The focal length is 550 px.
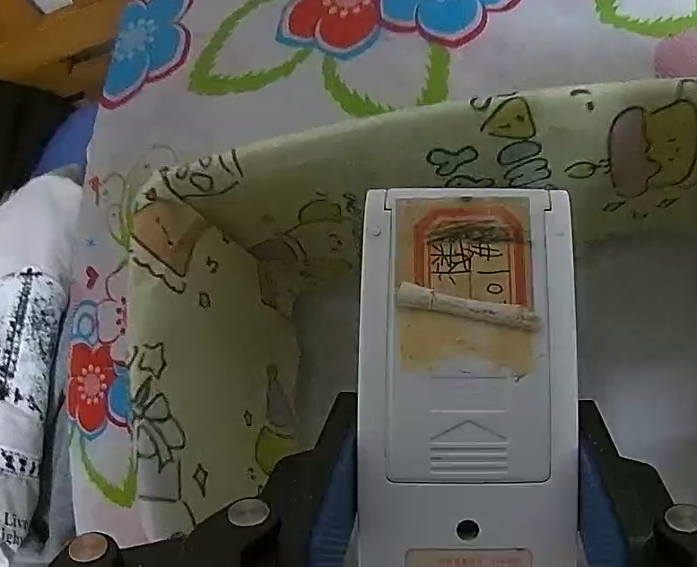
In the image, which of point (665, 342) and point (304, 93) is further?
point (304, 93)

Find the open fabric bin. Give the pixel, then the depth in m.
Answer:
[645, 143], 0.120 m

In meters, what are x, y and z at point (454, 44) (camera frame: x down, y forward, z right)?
(-0.110, 0.233, 0.045)

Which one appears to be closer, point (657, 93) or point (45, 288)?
point (657, 93)

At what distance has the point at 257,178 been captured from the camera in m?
0.127

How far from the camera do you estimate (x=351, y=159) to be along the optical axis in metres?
0.124

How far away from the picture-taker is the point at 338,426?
4.23 inches

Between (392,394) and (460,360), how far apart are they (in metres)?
0.015

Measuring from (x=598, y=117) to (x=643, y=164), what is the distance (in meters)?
0.026

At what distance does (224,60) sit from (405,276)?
0.200 m

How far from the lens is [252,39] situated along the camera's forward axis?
25.9 centimetres

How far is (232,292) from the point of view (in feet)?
0.503

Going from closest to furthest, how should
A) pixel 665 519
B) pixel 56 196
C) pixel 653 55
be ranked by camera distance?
1. pixel 665 519
2. pixel 653 55
3. pixel 56 196

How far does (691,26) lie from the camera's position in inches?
8.28

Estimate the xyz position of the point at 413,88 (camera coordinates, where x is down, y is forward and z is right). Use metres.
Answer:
(-0.086, 0.231, 0.027)

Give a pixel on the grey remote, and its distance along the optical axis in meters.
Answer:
[467, 449], 0.100 meters

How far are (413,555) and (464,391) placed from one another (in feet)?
0.113

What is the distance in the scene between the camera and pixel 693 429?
0.541ft

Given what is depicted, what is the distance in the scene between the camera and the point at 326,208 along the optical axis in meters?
0.143
